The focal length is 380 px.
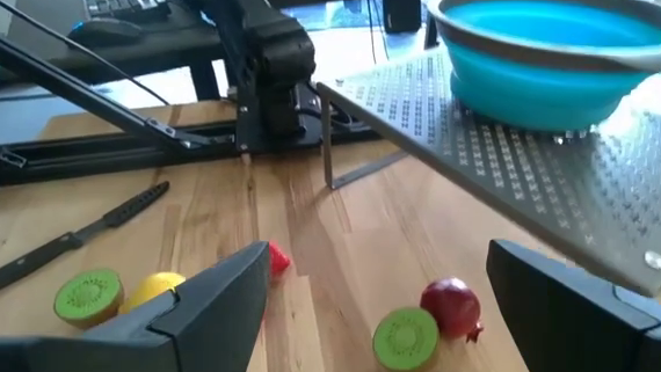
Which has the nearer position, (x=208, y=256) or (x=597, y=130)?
(x=597, y=130)

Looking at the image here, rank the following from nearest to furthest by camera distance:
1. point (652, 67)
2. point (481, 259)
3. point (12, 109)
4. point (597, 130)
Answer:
point (652, 67) → point (597, 130) → point (481, 259) → point (12, 109)

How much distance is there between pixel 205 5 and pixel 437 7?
0.569 metres

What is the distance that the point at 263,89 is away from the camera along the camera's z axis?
0.475 m

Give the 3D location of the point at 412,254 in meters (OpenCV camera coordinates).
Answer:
(0.084, 0.070, 0.379)

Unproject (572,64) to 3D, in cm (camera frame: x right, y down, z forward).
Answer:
(15.1, -7.6, 22.4)

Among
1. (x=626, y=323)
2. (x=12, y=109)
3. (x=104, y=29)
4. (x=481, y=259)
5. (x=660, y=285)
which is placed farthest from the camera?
(x=12, y=109)

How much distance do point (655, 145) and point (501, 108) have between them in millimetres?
124

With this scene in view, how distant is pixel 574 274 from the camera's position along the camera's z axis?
78 mm

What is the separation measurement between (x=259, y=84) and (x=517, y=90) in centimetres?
30.2

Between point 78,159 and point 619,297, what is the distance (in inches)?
22.92

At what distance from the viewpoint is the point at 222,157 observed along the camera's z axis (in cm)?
51.8

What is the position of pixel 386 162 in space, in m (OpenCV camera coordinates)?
(0.076, -0.031, 0.503)

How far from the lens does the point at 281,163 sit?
20.07 inches

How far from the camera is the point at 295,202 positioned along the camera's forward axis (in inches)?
17.62

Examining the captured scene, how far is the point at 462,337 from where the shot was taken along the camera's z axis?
305 mm

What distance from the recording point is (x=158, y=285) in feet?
1.025

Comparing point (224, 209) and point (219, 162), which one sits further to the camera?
point (219, 162)

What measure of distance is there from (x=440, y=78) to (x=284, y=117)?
8.46 inches

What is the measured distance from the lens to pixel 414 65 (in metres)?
0.411

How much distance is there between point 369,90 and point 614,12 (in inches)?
9.27

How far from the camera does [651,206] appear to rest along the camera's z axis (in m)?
0.226

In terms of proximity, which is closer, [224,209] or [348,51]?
[224,209]
